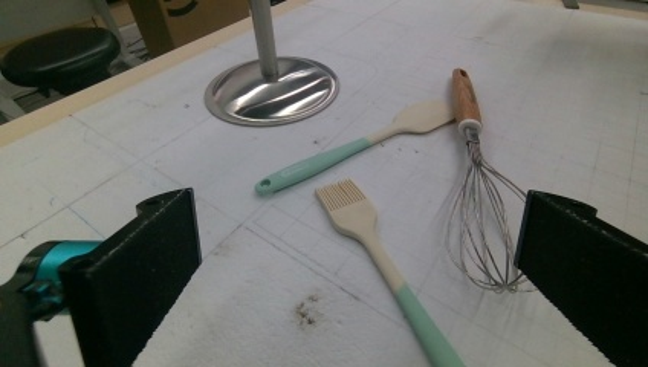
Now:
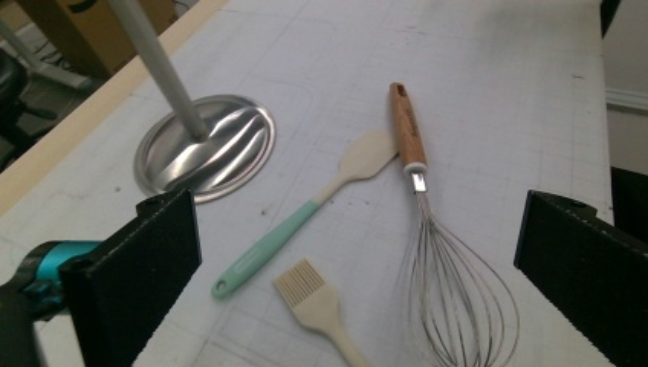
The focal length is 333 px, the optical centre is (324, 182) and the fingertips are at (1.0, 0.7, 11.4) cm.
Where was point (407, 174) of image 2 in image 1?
[461, 130]
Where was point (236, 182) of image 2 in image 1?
[294, 117]
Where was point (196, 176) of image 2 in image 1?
[261, 107]
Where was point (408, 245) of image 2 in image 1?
[453, 188]
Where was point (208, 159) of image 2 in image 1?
[274, 98]
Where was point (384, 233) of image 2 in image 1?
[429, 176]
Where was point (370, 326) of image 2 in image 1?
[404, 242]
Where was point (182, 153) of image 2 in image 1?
[252, 90]
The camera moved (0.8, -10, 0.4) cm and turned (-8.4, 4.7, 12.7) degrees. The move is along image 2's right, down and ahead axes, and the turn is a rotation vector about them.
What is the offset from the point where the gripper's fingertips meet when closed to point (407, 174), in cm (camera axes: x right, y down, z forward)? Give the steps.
Same point in image 1: (461, 130)
Lens distortion: small
With the camera's turn undone = (461, 130) rotated by (8.4, -4.7, -12.7) degrees = (415, 54)
Parallax in y = 54 - 174 = -120 px
Pixels from centre = 54 - 182 = -128 px
Depth = (focal length * move down - pixels from centre * move ahead) / parallax = (333 * (-10) - (-128) * 0.4) / (-120) = (-3330 - (-51.2)) / (-120) = -3278.8 / (-120) = 27.3 cm
Right of the camera = (x - centre x) * depth / focal length = (407 - 324) * 27.3 / 333 = 6.8 cm
Down from the camera = (y - centre y) * depth / focal length = (174 - 182) * 27.3 / 333 = -0.7 cm
Offset = (right, down, depth) - fingertips = (6.8, -0.7, 27.3) - (1.0, 0.7, 11.4) = (5.8, -1.4, 15.9) cm
Would closing now pinch that exact spot? no
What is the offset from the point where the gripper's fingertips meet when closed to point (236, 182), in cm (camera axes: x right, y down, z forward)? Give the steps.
Same point in image 1: (294, 117)
Lens distortion: small
With the camera's turn undone = (294, 117) rotated by (8.4, -4.7, -12.7) degrees = (245, 76)
Parallax in y = 76 - 182 = -106 px
Pixels from centre = 76 - 182 = -106 px
Depth = (focal length * move down - pixels from centre * move ahead) / parallax = (333 * (-10) - (-106) * 0.4) / (-106) = (-3330 - (-42.4)) / (-106) = -3287.6 / (-106) = 31.0 cm
Right of the camera = (x - centre x) * depth / focal length = (236 - 324) * 31.0 / 333 = -8.2 cm
Down from the camera = (y - centre y) * depth / focal length = (182 - 182) * 31.0 / 333 = 0.0 cm
Offset = (right, down, depth) - fingertips = (-8.2, 0.0, 31.0) - (1.0, 0.7, 11.4) = (-9.2, -0.7, 19.6) cm
Would closing now pinch that exact spot? no
